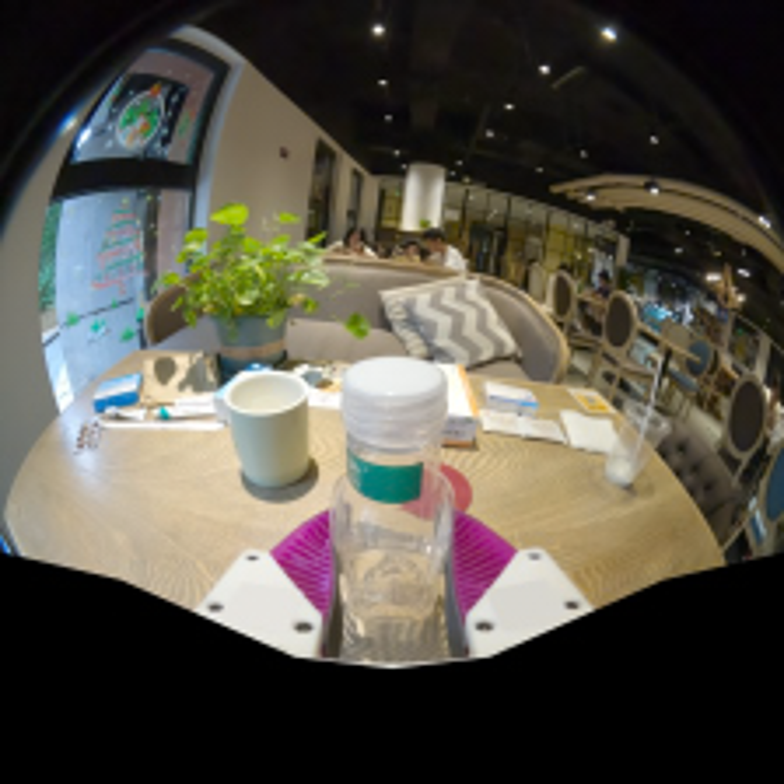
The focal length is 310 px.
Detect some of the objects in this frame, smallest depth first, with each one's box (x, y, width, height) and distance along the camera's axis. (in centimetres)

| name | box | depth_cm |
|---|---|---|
| clear plastic cup | [606, 402, 66, 84] | 31.0 |
| white ceramic mug | [228, 371, 80, 115] | 32.8 |
| green potted plant | [154, 203, 217, 171] | 39.2 |
| white paper napkin | [560, 410, 56, 45] | 45.2 |
| blue and white box | [486, 382, 53, 34] | 49.1 |
| wooden chair | [144, 287, 42, 59] | 104.9 |
| gray chevron pillow | [406, 280, 112, 88] | 120.0 |
| gray upholstered sofa | [147, 259, 423, 123] | 139.8 |
| wooden chair | [588, 290, 66, 109] | 186.3 |
| wooden chair | [553, 270, 49, 108] | 244.9 |
| wooden chair | [528, 262, 18, 42] | 342.8 |

